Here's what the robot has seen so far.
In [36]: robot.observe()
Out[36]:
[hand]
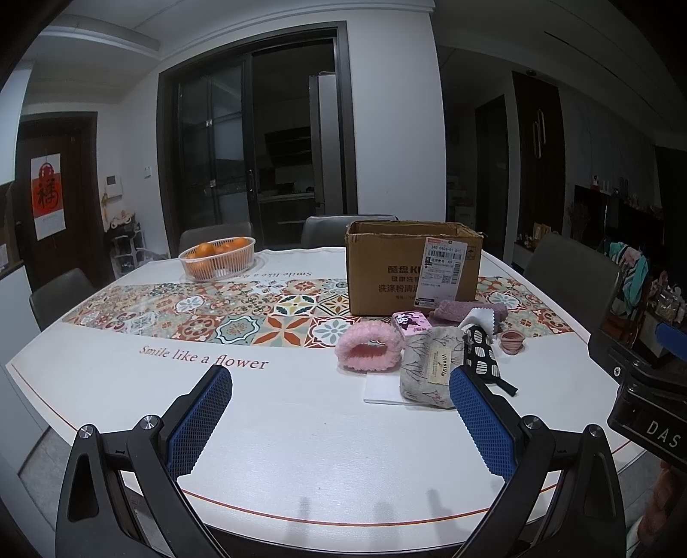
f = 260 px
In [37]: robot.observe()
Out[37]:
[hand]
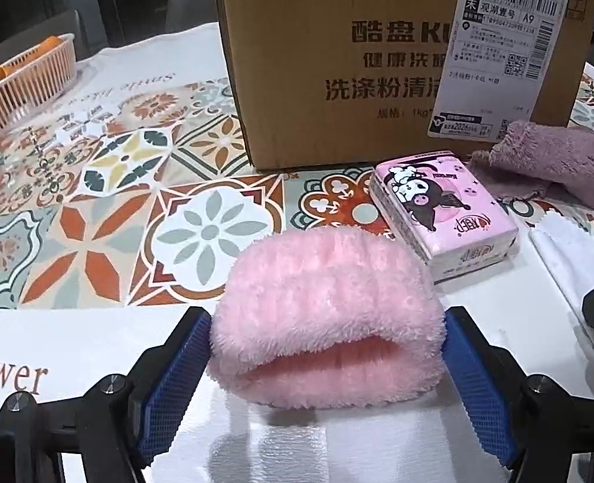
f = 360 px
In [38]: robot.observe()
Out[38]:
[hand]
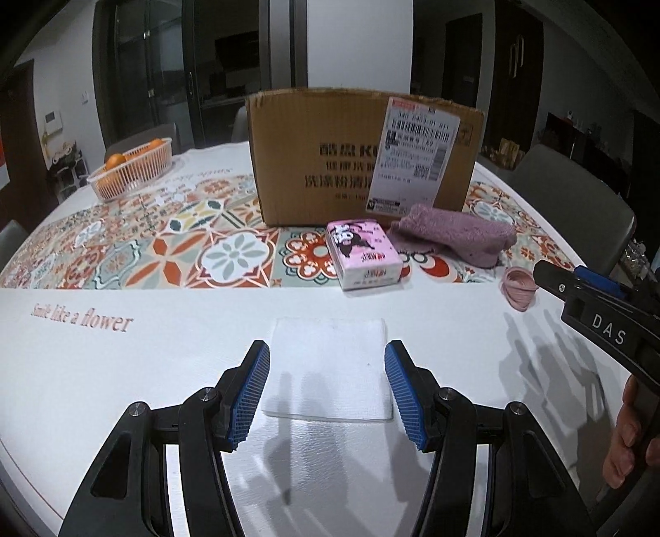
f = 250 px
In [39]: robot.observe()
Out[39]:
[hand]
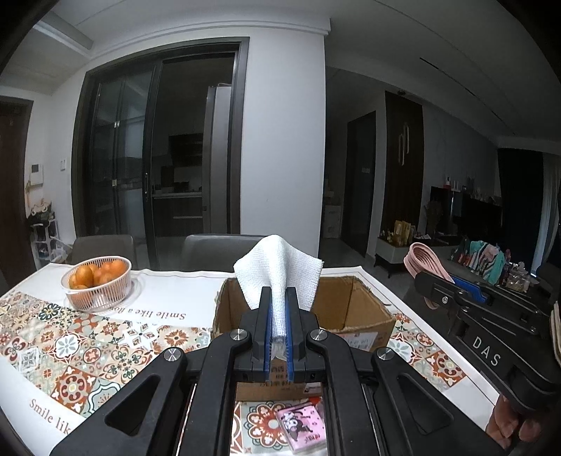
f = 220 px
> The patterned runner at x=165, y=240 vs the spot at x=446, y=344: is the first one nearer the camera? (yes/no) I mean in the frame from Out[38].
No
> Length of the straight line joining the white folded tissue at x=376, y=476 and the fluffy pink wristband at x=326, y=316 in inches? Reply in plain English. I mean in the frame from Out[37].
The distance is about 2.8 inches.
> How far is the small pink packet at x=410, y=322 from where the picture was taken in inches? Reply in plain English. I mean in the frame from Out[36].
15.6 inches or so.
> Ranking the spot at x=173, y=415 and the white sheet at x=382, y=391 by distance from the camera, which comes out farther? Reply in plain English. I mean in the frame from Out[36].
Probably the white sheet at x=382, y=391.
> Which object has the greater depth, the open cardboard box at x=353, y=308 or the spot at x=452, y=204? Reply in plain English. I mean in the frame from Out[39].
The spot at x=452, y=204 is deeper.
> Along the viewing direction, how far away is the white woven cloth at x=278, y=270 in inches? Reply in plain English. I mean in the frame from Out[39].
Depth: 5.3 inches.
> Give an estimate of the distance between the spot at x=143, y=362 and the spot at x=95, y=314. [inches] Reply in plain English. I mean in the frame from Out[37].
My estimate is 4.4 inches.
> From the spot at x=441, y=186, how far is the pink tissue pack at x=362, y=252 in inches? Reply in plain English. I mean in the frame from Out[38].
It's about 4.8 inches.
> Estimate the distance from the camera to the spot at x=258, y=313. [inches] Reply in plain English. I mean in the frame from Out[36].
20.1 inches, roughly.
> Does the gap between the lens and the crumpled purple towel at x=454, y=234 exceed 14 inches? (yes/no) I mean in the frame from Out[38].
No
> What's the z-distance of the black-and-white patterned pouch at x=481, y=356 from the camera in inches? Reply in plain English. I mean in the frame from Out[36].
Close to 11.9 inches.
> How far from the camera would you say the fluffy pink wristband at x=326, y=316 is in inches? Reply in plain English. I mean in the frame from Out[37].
It's about 3.9 inches away.
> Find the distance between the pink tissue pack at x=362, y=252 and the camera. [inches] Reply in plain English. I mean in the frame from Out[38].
It's about 8.1 inches away.
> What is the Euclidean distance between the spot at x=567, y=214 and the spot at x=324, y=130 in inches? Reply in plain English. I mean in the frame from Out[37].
My estimate is 6.5 inches.
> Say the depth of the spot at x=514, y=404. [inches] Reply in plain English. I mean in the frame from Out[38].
Roughly 2.5 inches from the viewpoint.
